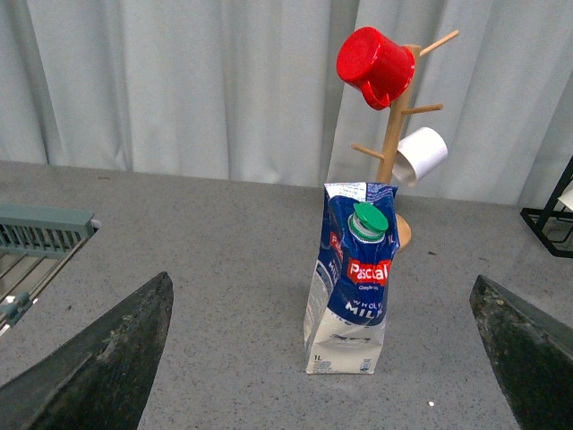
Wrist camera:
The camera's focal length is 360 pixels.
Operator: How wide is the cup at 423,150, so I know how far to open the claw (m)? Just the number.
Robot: 0.087
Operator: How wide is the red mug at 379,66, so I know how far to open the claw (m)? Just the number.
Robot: 0.064
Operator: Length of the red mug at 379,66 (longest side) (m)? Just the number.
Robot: 0.091
